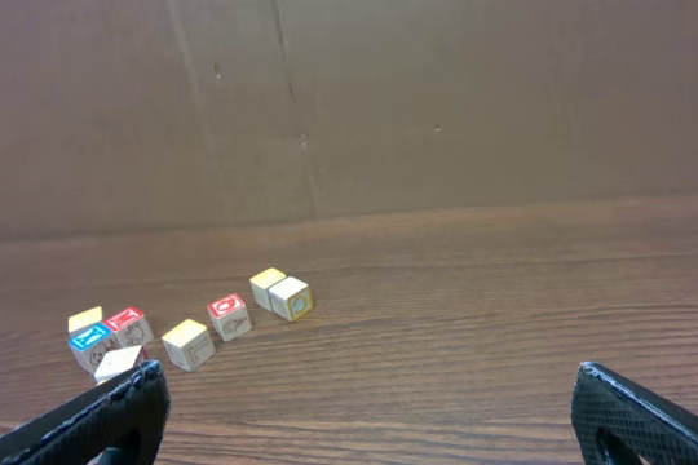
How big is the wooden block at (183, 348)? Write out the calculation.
Actual size ≈ 4.0 cm
Endpoints: (170, 358), (207, 332)
Size in pixels = √((207 − 170)² + (358 − 332)²) = 45 px
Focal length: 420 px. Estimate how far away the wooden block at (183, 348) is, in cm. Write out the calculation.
Depth = focal length × actual size / size in pixels = 420 × 4.0 / 45 = 37.3 cm
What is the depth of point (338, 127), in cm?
58.3
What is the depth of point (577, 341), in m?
0.344
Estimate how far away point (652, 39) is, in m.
0.493
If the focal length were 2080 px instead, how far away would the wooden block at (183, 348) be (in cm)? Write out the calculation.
Depth = focal length × actual size / size in pixels = 2080 × 4.0 / 45 = 184.9 cm
